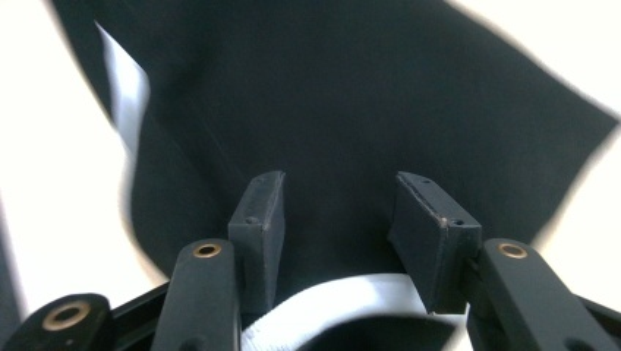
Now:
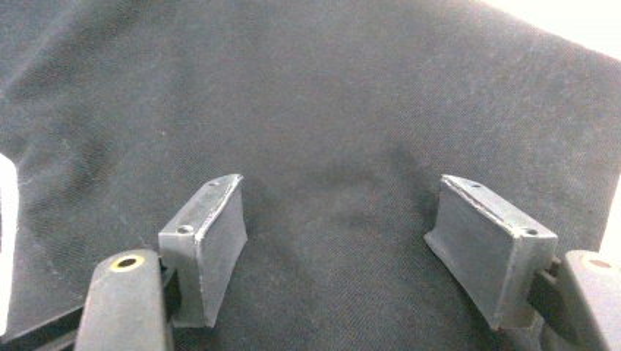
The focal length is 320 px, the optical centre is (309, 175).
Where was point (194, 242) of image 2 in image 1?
moved
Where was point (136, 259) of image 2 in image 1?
on the gripper
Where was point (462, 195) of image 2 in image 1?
moved
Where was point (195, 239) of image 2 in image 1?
moved
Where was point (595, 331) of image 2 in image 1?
on the gripper
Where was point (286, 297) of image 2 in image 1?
out of view
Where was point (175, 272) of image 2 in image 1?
on the gripper
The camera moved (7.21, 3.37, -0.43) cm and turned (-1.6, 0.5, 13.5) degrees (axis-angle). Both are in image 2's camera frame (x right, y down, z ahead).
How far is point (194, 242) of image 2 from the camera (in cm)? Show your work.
In image 1: it moved, so can't triangulate
Depth ≈ 6.9 cm
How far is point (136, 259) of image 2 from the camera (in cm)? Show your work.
In image 1: it moves with the camera, so can't triangulate
Depth ≈ 6.7 cm
